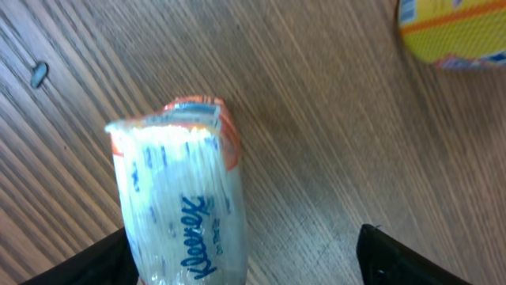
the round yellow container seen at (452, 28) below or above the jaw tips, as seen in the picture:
above
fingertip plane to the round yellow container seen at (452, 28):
3.5 centimeters
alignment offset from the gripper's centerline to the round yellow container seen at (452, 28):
7.7 centimeters right and 7.0 centimeters up
